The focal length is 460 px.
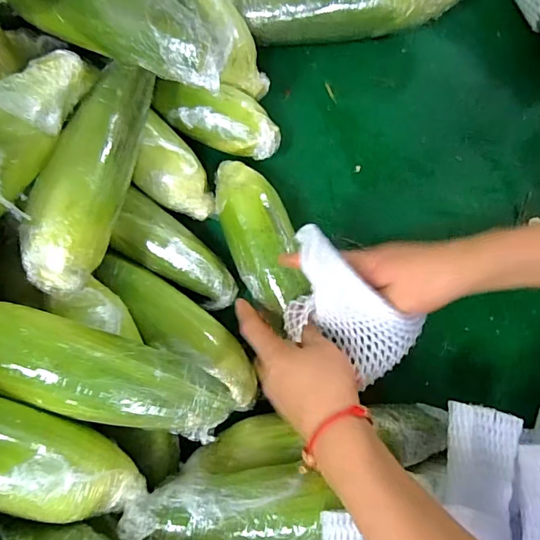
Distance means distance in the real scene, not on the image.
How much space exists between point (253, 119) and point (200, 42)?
0.114 m

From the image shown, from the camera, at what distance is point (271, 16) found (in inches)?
19.08

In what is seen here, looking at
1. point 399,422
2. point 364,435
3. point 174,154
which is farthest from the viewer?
point 174,154

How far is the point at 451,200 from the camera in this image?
49.0cm

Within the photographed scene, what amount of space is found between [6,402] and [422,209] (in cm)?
41.5

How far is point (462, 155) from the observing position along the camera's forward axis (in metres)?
0.509

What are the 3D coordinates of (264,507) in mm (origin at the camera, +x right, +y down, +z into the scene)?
(-4, 164, 316)

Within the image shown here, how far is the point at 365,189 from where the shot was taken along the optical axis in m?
0.493

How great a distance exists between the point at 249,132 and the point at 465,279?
0.788 ft

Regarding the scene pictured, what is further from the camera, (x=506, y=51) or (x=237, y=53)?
(x=506, y=51)

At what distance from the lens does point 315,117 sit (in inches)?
19.89

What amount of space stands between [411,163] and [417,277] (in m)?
0.190

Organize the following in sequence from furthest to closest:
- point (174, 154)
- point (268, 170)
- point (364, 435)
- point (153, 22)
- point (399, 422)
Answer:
point (268, 170) → point (174, 154) → point (399, 422) → point (153, 22) → point (364, 435)

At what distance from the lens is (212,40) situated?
34.6 centimetres

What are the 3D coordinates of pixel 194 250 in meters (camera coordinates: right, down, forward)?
(-0.071, -0.019, 0.433)

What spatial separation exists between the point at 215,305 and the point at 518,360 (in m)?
0.306

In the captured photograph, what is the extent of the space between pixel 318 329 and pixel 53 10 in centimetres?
33.4

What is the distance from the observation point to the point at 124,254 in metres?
0.434

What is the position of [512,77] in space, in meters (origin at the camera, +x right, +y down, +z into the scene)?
(0.282, -0.225, 0.532)

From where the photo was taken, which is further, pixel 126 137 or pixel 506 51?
pixel 506 51

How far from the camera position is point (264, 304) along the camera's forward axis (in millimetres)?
422

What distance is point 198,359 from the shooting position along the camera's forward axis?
39.6 cm

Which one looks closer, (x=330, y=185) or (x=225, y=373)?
(x=225, y=373)
